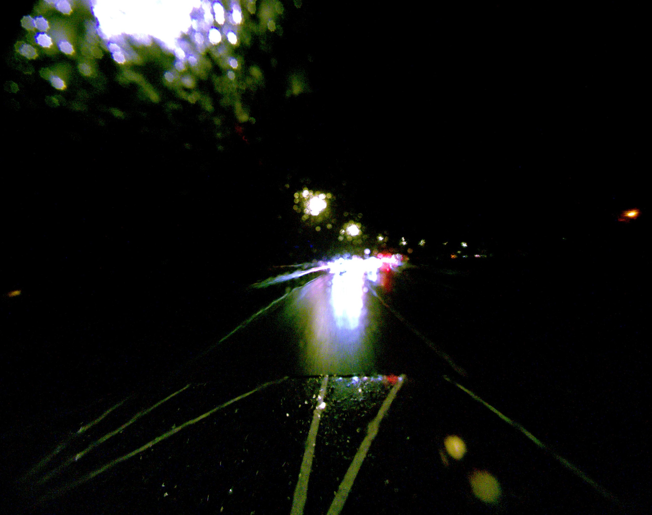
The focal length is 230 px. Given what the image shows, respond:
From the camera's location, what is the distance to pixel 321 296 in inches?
400

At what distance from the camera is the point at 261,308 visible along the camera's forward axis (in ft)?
25.1

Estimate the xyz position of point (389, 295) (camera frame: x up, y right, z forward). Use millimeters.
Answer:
(-1520, 2680, 9929)

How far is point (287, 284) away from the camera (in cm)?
1330

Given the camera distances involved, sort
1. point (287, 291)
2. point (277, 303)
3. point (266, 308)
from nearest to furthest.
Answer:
point (266, 308), point (277, 303), point (287, 291)

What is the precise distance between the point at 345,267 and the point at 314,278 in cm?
657

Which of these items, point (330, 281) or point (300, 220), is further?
point (300, 220)

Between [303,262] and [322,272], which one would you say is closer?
[322,272]

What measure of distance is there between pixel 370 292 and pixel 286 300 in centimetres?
395

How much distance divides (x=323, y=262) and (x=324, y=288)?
26802mm

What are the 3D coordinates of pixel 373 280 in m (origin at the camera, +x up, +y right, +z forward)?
(-1.45, 3.24, 15.98)

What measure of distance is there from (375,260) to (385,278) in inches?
1621

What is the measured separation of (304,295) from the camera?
10.6 m

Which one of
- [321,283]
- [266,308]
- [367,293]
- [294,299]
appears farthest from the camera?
[321,283]

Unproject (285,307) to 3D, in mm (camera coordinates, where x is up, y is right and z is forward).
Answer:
(-1673, -1454, 8056)

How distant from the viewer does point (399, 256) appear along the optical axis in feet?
238

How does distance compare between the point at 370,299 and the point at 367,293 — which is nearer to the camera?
the point at 370,299

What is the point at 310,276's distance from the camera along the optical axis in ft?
63.9

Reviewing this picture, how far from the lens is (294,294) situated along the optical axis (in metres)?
11.1

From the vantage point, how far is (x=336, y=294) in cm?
1058

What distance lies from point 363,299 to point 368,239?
7171 mm

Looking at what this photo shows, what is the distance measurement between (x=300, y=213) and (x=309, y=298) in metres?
21.6

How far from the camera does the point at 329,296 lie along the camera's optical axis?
1018 cm
